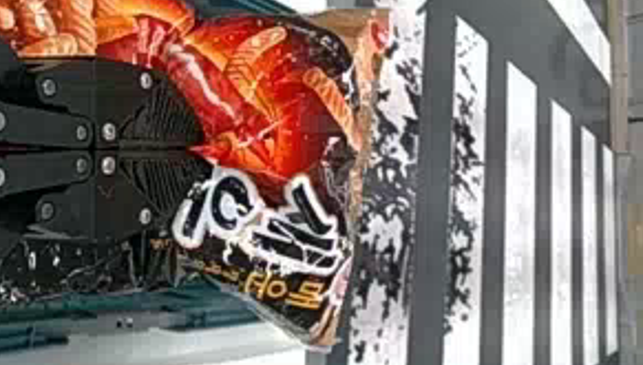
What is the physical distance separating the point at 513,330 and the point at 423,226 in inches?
50.90

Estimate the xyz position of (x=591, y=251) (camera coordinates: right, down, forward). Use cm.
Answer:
(259.3, 66.0, 447.5)

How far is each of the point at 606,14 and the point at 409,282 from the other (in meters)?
5.229

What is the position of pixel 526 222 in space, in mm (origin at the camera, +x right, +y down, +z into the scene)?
(1408, 271, 3211)

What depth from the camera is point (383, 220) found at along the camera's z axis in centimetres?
196.1

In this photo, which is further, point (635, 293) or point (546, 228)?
point (635, 293)

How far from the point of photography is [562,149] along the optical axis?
388.8 centimetres

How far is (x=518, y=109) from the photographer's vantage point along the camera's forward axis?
10.271 ft

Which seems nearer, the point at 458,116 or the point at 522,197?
the point at 458,116

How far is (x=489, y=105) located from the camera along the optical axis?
278.0 cm

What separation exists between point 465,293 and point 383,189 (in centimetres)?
91.2

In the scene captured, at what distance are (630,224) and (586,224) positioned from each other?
6.838ft

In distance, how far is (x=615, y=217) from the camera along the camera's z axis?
540.6cm

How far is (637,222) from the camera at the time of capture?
605.6 cm

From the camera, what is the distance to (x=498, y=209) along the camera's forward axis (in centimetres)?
283.4

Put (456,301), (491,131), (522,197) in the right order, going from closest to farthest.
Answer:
(456,301) → (491,131) → (522,197)

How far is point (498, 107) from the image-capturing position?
113.15 inches

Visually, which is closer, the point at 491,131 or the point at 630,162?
the point at 491,131

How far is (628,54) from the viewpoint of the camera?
599.4cm

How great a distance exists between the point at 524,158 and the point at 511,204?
41.3 centimetres

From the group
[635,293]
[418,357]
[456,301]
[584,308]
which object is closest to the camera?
[418,357]

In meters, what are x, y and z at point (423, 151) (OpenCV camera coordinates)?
(0.477, -0.147, 2.209)

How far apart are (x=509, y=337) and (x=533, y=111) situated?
5.158 feet
